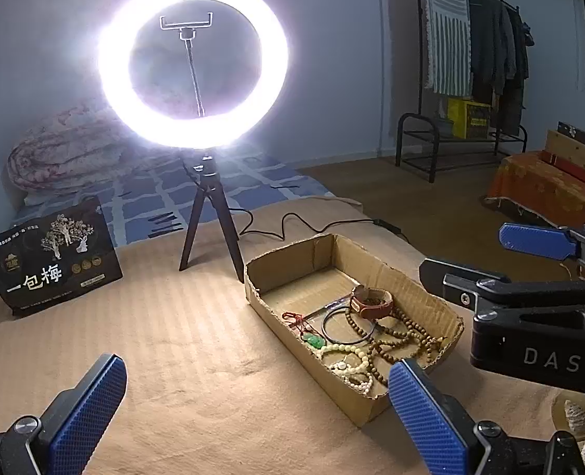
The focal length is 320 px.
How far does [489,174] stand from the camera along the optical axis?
201.9cm

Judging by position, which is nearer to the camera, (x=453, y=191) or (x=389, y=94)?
(x=453, y=191)

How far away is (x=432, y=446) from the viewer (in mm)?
71

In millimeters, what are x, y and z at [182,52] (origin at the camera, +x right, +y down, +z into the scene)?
(-141, -257, 368)

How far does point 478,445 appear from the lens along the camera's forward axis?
0.189 ft

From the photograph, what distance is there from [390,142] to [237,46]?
6.750 feet

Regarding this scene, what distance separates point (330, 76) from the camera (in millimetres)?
1812

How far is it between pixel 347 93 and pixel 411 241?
1.17 m

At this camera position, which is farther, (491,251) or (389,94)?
(389,94)

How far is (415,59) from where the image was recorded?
198.5 centimetres

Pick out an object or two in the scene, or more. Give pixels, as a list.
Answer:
- tape roll (582, 429)

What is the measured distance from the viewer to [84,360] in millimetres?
344

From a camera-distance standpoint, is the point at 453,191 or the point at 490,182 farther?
the point at 490,182

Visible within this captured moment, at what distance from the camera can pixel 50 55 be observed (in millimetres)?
1007

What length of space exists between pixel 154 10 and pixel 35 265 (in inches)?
17.23

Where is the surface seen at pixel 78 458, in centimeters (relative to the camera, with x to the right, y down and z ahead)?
(-5.4, 5.7, 5.4)

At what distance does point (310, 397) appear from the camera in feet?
1.04

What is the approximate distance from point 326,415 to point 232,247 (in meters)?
0.30
